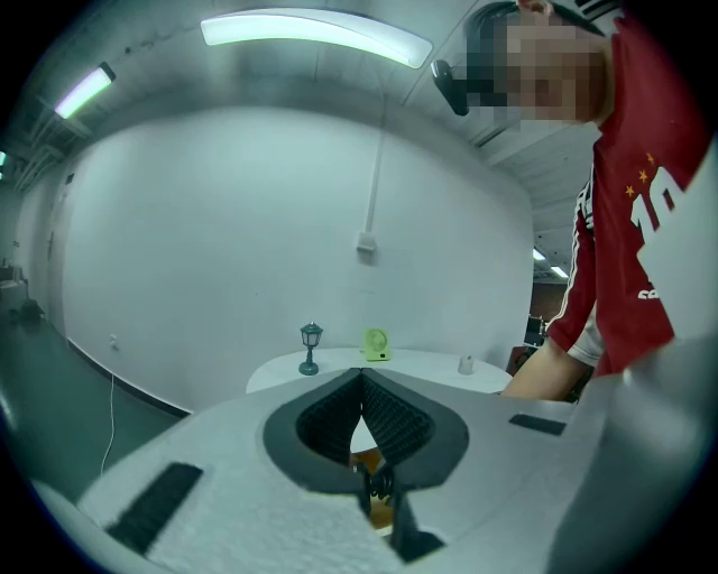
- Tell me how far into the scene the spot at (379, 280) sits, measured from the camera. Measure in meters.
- 0.937 meters
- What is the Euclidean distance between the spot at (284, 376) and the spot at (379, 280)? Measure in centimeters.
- 65.8 centimeters
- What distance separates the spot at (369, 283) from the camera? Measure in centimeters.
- 92.4 centimeters
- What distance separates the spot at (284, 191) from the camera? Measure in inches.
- 31.2 inches
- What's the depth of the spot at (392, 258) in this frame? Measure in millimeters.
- 951 millimeters
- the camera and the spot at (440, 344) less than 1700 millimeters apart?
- Yep
